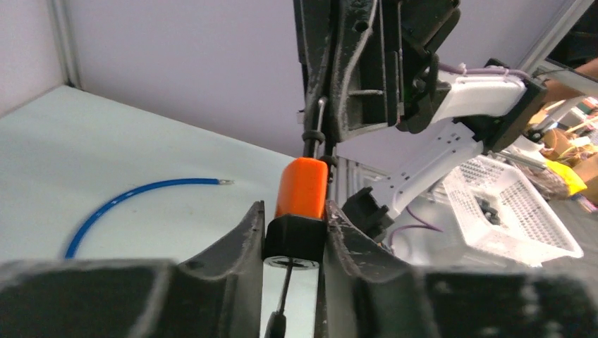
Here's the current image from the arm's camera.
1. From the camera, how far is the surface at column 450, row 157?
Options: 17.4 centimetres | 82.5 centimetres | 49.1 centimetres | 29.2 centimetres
49.1 centimetres
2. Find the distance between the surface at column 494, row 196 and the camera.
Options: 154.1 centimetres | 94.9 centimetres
94.9 centimetres
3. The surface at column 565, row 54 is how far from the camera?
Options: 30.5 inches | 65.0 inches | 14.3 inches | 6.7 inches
30.5 inches
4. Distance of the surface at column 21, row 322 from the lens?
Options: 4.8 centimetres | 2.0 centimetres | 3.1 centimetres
3.1 centimetres
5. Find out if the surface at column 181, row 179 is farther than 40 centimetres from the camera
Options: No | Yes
Yes
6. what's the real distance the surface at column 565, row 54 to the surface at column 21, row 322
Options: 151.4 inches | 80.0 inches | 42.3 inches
42.3 inches
